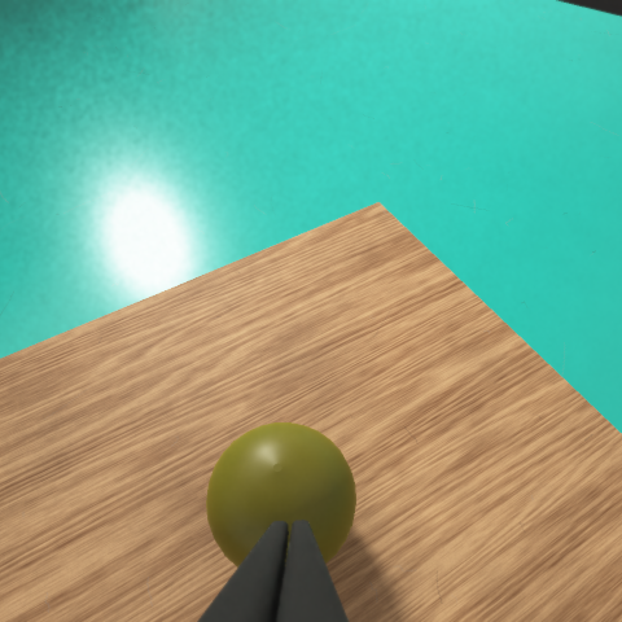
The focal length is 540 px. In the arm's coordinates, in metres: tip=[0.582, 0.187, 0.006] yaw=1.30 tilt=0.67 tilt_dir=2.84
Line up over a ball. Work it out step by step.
Ball: pixel (280, 489)
Where the gripper would land if lowered vertically: (299, 597)
Offset right in the image: about -0.005 m
Offset up in the image: about 0.021 m
Image right, in the arm's axes = (cos(yaw), sin(yaw)) = (cos(1.30), sin(1.30)) = (0.267, 0.964)
Image up, in the arm's axes = (-sin(yaw), cos(yaw)) = (-0.964, 0.267)
Move = offset right * image right + offset up * image up = -0.005 * (0.267, 0.964) + 0.021 * (-0.964, 0.267) = (-0.022, 0.001) m
Target = tip + move = (0.582, 0.187) + (-0.022, 0.001) = (0.560, 0.188) m
Distance to move = sqrt((-0.022)^2 + 0.001^2) = 0.022 m
Lined up to begin with (within 0.02 m)? 0.022 >= 0.02, so no
